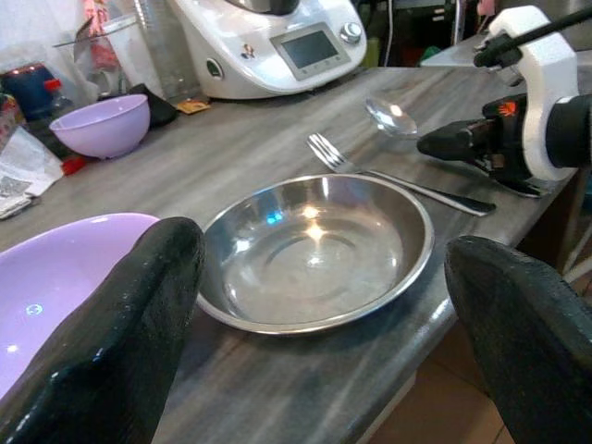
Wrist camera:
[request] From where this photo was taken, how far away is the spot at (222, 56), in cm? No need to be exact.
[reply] Somewhere near 57 cm.
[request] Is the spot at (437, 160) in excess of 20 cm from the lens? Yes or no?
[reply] Yes
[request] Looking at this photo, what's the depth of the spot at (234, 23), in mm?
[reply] Roughly 588 mm from the viewpoint.
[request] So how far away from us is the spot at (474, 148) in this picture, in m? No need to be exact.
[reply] 0.29 m.
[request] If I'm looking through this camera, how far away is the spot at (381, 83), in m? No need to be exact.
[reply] Roughly 0.61 m.
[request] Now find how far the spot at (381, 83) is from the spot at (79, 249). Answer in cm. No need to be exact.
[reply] That's roughly 51 cm.
